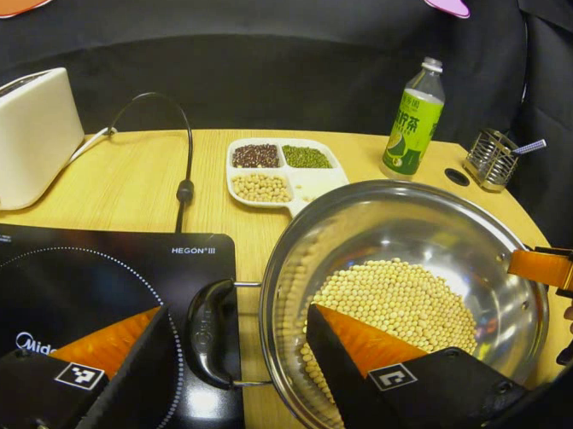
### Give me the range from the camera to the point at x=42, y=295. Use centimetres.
I'd say 13.4cm.

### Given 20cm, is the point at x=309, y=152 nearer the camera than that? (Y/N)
N

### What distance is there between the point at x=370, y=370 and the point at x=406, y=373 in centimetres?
It's about 1.5cm.

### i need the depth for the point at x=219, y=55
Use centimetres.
43.0cm or so.

